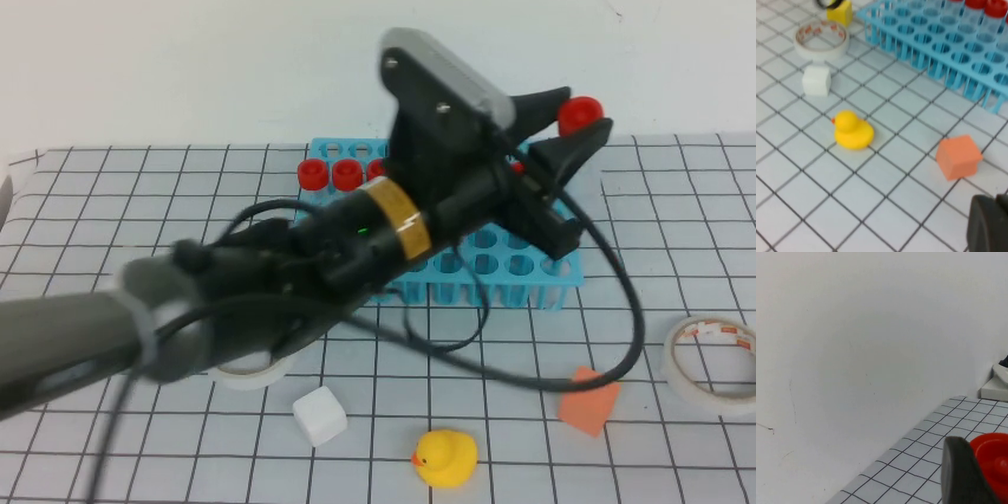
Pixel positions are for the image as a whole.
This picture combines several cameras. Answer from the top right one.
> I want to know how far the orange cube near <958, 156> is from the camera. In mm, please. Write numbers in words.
three hundred fifty-three millimetres
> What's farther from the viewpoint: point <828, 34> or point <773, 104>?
point <828, 34>
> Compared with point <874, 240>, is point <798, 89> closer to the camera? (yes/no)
no
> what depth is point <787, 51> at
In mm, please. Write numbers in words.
five hundred seventeen millimetres
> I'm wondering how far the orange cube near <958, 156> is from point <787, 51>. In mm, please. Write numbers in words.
three hundred twenty-nine millimetres
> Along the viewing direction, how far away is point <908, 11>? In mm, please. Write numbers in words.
five hundred twenty-three millimetres
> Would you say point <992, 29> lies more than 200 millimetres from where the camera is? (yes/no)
yes
